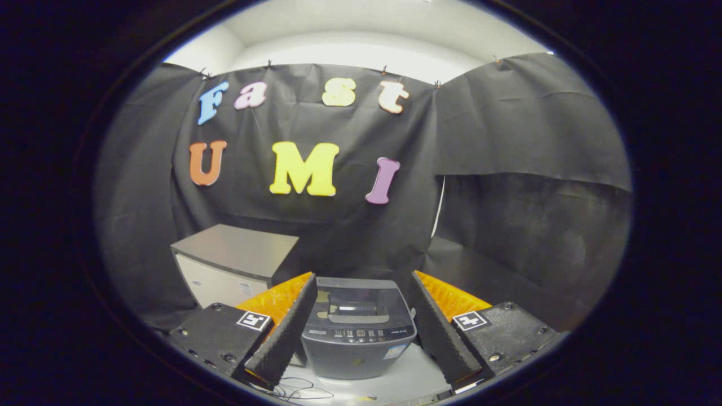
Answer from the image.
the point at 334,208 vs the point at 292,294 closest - The point at 292,294.
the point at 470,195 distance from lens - 77.5 centimeters.
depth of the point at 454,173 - 77.8 centimeters.
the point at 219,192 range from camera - 79.7 centimeters.
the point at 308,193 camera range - 91.1 centimeters.
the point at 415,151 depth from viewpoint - 96.6 centimeters.
